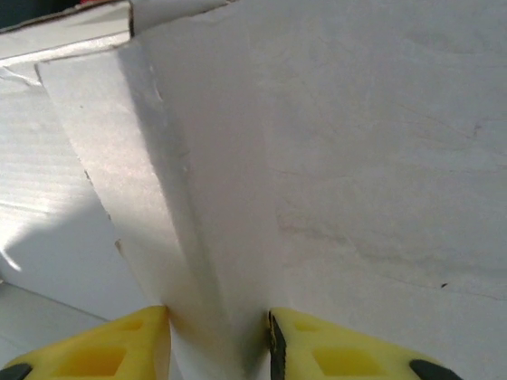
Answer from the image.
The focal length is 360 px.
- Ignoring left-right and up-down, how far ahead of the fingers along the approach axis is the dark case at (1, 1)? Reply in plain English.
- About 12.7 inches.
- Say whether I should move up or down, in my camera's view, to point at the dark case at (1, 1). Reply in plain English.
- The gripper should go up.
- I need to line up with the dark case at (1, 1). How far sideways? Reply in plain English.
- 8.3 inches left.
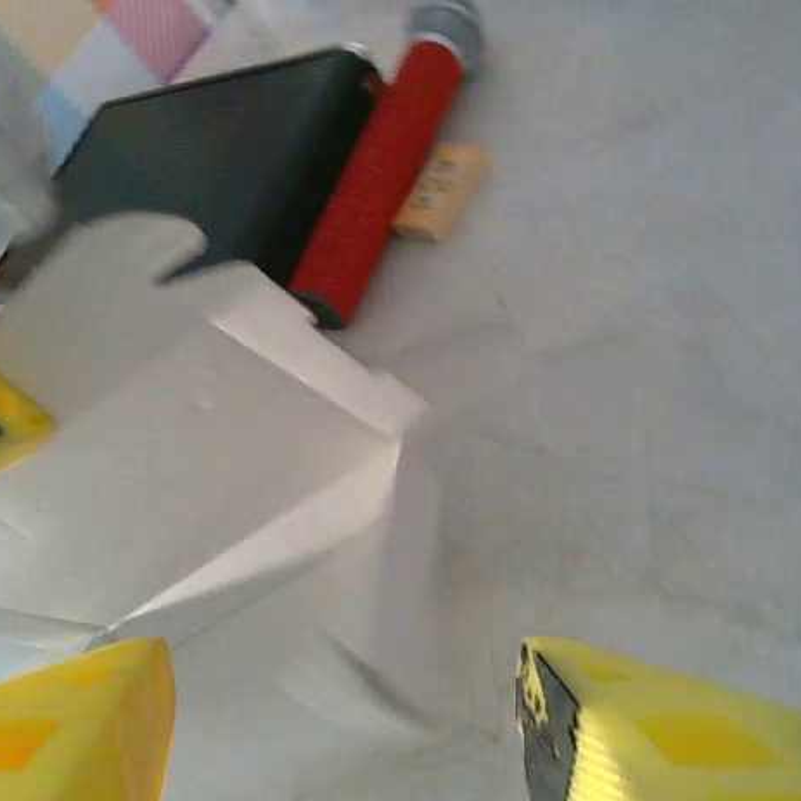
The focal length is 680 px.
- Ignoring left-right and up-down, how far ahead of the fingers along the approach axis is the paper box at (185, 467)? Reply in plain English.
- About 6.6 inches.
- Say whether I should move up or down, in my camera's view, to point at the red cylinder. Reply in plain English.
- The gripper should go up.
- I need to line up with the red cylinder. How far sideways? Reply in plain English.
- 1.0 inches right.
